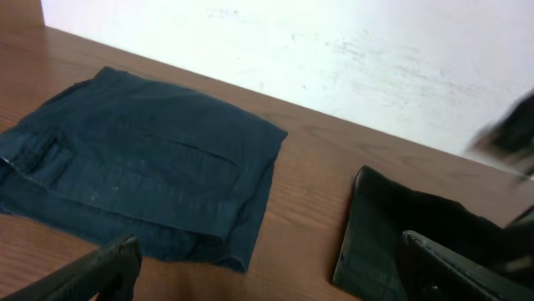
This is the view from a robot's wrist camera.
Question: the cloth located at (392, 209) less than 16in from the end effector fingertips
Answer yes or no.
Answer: yes

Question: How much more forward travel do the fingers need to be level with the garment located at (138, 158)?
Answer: roughly 6.7in

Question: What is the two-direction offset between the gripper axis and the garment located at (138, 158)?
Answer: left: 5.1in and down: 2.1in

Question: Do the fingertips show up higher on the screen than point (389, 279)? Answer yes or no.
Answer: yes

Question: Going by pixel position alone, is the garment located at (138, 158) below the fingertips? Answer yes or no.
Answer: no

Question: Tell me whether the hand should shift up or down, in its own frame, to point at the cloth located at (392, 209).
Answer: down

